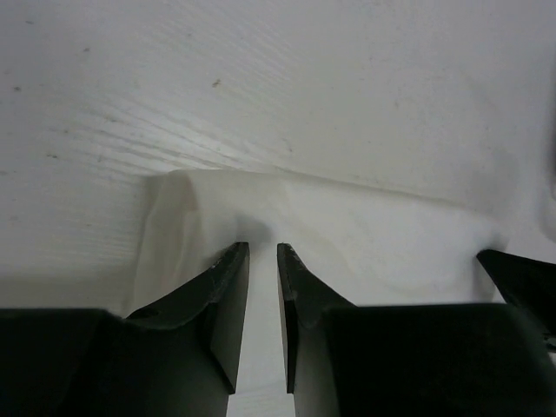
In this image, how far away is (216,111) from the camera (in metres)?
0.163

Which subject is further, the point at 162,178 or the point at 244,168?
the point at 244,168

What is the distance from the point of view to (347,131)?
219 mm

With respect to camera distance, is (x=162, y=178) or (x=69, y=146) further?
(x=162, y=178)

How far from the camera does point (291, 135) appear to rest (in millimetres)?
191

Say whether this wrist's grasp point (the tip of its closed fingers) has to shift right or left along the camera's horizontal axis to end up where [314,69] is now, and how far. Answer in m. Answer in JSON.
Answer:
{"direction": "right", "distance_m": 0.030}

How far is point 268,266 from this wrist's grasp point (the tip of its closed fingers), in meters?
0.036

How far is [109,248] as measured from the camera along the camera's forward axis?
13.8 centimetres

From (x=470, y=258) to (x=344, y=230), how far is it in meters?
0.182

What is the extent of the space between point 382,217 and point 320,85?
0.103 meters

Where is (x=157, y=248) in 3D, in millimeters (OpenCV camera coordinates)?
(-50, 15, 148)

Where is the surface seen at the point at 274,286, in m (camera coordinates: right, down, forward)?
(0.002, 0.040, 0.188)

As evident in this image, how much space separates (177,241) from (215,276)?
5.4 cm

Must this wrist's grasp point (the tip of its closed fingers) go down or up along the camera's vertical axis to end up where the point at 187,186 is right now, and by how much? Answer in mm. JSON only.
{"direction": "up", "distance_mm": 29}

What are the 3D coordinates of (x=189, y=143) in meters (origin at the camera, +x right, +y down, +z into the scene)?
(-0.038, -0.032, 0.156)

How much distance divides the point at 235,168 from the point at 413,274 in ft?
0.587

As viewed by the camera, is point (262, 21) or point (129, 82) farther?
point (262, 21)

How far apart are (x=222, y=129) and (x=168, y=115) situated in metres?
0.027

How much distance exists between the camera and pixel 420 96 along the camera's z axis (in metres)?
0.267

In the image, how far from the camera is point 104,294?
139 millimetres

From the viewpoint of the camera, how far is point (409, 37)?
0.254 metres

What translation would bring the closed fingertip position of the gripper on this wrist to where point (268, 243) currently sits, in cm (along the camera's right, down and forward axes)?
(0.3, -0.1, 3.1)

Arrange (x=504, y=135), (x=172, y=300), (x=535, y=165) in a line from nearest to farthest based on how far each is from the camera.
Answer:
(x=172, y=300), (x=504, y=135), (x=535, y=165)

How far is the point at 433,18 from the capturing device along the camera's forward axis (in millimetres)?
272

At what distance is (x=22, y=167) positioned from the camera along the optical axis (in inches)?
4.69

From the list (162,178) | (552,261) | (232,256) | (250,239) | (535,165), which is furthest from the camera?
(552,261)

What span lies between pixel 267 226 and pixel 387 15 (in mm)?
179
